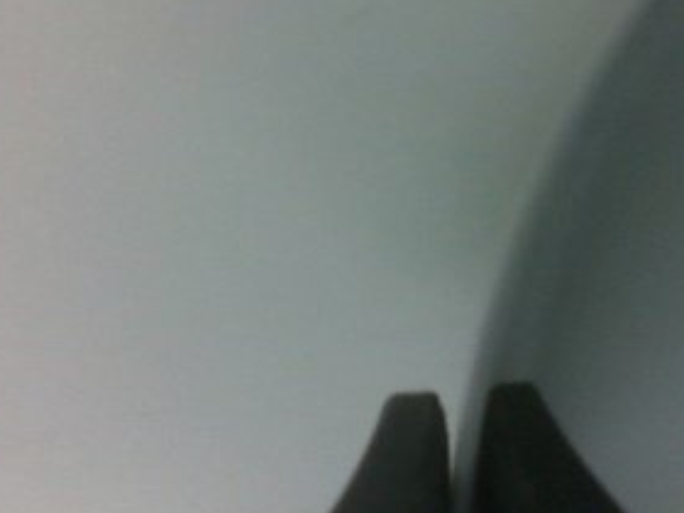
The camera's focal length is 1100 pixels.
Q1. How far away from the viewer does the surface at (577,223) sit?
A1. Estimated at 0.134 meters.

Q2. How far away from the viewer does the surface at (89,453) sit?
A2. Estimated at 0.150 meters.

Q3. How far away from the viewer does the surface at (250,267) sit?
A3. Estimated at 0.142 meters.

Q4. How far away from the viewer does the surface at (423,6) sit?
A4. Estimated at 0.133 meters.

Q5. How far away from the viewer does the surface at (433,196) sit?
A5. Estimated at 0.140 meters.

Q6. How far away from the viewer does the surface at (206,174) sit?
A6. Estimated at 0.139 meters.

